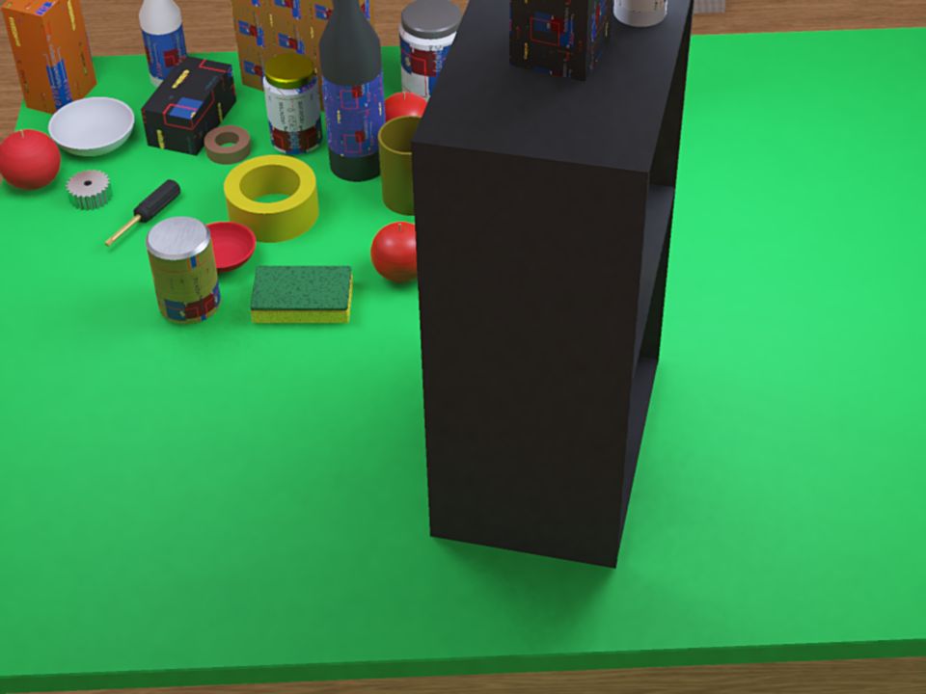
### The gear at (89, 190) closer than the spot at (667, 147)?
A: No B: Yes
A

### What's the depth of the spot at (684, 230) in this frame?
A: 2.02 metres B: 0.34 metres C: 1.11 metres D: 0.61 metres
A

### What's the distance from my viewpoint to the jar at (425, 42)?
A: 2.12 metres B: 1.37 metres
A

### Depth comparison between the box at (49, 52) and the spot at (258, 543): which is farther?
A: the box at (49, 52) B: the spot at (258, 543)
A

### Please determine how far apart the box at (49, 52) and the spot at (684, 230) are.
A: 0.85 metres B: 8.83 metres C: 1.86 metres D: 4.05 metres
A

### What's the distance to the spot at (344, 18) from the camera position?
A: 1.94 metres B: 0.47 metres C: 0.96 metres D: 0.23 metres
A

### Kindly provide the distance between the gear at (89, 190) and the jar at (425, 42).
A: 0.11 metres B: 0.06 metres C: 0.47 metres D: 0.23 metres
C

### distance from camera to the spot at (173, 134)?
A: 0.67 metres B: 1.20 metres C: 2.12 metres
C

